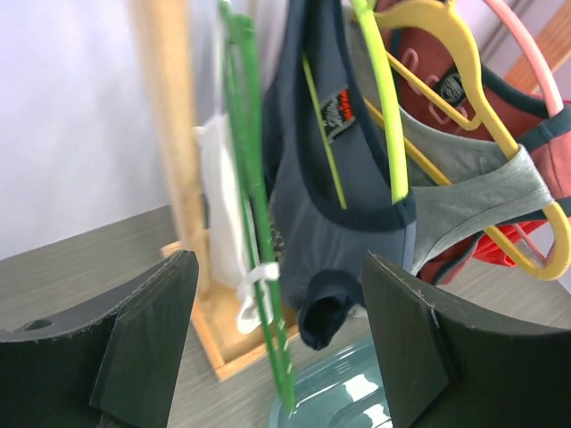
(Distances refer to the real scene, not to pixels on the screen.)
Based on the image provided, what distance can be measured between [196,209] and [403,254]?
0.551ft

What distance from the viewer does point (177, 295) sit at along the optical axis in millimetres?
121

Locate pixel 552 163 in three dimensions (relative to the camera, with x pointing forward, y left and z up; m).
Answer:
(0.264, -0.203, 0.040)

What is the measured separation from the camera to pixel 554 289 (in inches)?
29.29

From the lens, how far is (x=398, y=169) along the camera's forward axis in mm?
220

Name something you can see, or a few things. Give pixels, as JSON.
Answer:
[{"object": "yellow hanger", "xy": [465, 52]}]

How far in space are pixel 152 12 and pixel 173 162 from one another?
0.101m

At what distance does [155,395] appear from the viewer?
0.101 meters

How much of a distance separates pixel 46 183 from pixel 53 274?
17.5cm

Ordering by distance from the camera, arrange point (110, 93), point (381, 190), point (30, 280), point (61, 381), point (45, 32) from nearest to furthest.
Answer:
point (61, 381) < point (381, 190) < point (45, 32) < point (110, 93) < point (30, 280)

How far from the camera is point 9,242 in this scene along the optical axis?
56.8cm

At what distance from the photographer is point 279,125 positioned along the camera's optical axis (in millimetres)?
487

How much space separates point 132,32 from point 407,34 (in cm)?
30.3

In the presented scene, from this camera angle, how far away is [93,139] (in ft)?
1.600

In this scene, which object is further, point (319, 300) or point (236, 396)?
point (236, 396)

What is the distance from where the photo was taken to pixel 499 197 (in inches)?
11.58

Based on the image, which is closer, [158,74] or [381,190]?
[158,74]

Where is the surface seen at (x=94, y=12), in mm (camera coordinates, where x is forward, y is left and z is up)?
(362, 201, 212)
